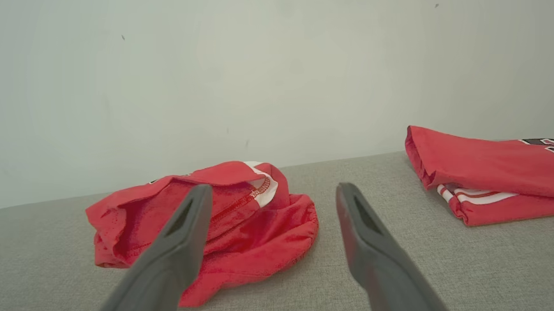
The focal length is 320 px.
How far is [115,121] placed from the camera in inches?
26.46

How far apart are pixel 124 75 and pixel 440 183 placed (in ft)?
1.966

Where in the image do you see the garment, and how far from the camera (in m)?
(234, 225), 0.261 m

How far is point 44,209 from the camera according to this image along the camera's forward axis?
482mm

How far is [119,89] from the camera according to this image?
65.0 centimetres

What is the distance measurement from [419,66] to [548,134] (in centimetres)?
30.1

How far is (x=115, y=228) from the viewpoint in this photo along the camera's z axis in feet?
0.759

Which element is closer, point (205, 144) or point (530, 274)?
point (530, 274)

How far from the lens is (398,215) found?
0.311 meters

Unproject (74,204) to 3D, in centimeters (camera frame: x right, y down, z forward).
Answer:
(-30.9, 7.6, 48.2)

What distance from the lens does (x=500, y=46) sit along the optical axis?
0.562m

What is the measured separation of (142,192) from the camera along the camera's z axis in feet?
0.803

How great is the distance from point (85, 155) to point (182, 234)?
2.402ft

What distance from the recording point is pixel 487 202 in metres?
0.282

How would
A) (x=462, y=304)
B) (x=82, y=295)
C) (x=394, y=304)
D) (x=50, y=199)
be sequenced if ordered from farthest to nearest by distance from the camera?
1. (x=50, y=199)
2. (x=82, y=295)
3. (x=462, y=304)
4. (x=394, y=304)

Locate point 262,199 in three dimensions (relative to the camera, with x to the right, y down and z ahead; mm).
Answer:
(-13, 39, 273)

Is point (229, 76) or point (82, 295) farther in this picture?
point (229, 76)

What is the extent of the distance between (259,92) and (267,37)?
3.85 inches
